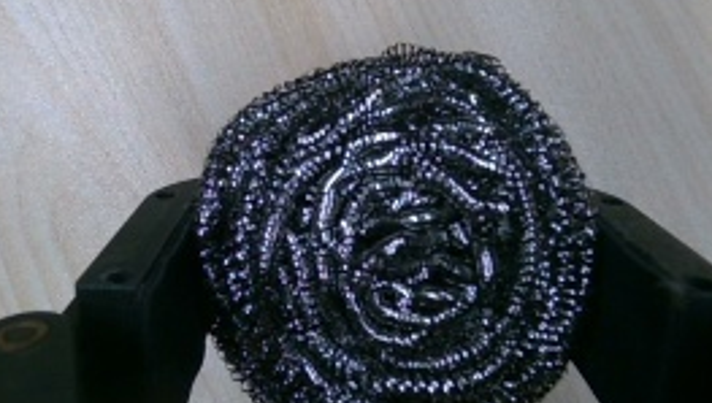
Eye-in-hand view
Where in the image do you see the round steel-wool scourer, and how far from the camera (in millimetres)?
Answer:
(396,244), 63 millimetres
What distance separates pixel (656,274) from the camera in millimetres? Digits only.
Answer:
69
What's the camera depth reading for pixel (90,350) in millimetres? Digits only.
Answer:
64
